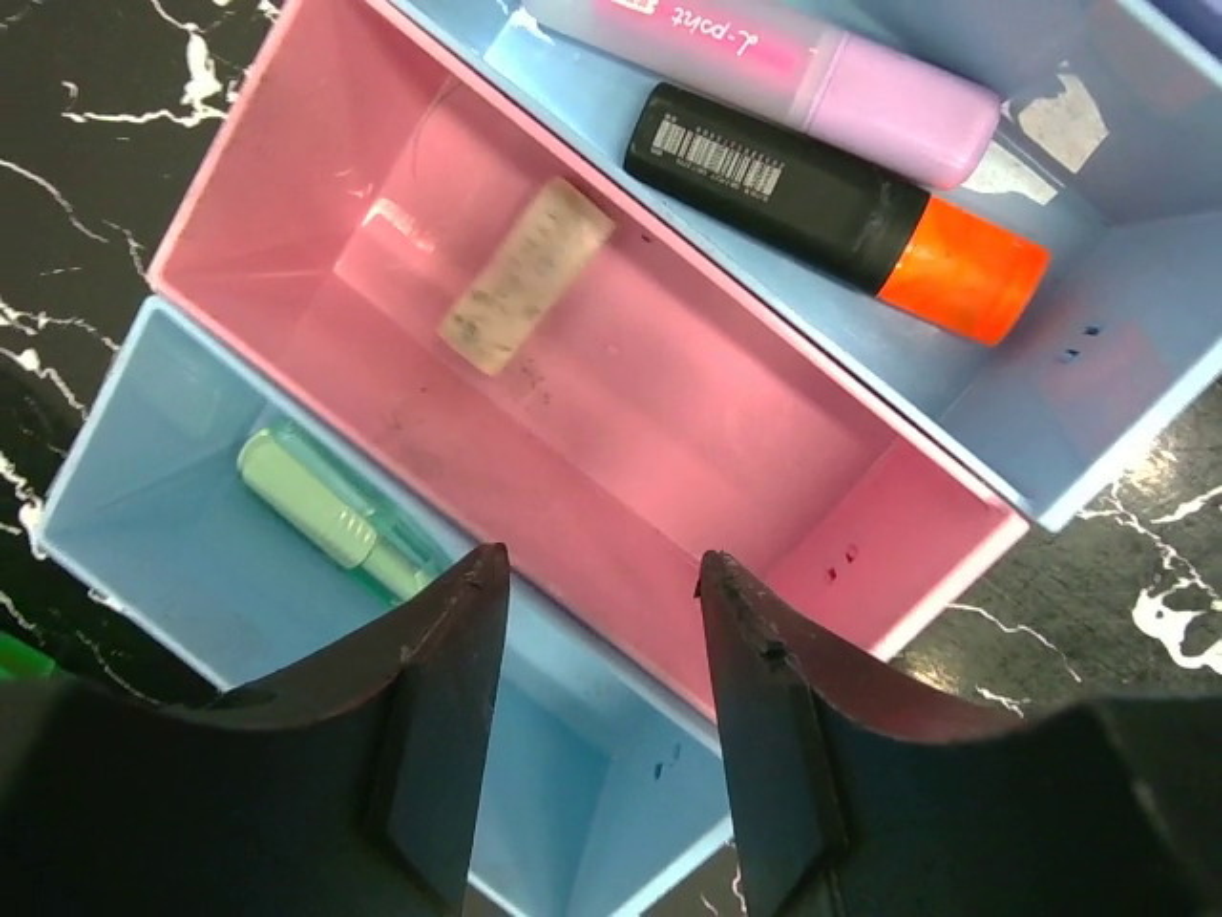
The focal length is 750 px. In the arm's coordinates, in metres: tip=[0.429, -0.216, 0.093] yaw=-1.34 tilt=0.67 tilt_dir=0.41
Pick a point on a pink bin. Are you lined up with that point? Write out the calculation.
Pink bin: pixel (663, 425)
Going straight down, the gripper lands at: (643, 481)
Offset right in the picture ≈ 0.006 m
Offset up in the picture ≈ 0.017 m
Picture right, in the arm's axes = (cos(yaw), sin(yaw)) = (cos(-1.34), sin(-1.34)) = (0.229, -0.973)
Picture up, in the arm's axes = (-sin(yaw), cos(yaw)) = (0.973, 0.229)
Move = offset right × picture right + offset up × picture up = 0.006 × (0.229, -0.973) + 0.017 × (0.973, 0.229) = (0.018, -0.002) m
Goal = tip + move = (0.429, -0.216) + (0.018, -0.002) = (0.447, -0.218) m
Distance to move = √(0.018² + (-0.002)²) = 0.018 m
Lined up (within 0.02 m)? 0.018 < 0.02, so yes
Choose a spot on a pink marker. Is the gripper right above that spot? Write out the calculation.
Pink marker: pixel (791, 67)
Going straight down, the gripper lands at: (643, 481)
Offset right in the picture ≈ 0.036 m
Offset up in the picture ≈ 0.106 m
Picture right, in the arm's axes = (cos(yaw), sin(yaw)) = (cos(-1.34), sin(-1.34)) = (0.229, -0.973)
Picture up, in the arm's axes = (-sin(yaw), cos(yaw)) = (0.973, 0.229)
Move = offset right × picture right + offset up × picture up = 0.036 × (0.229, -0.973) + 0.106 × (0.973, 0.229) = (0.111, -0.011) m
Goal = tip + move = (0.429, -0.216) + (0.111, -0.011) = (0.540, -0.227) m
Distance to move = √(0.111² + (-0.011)²) = 0.112 m
Lined up (within 0.02 m)? 0.112 ≥ 0.02, so no
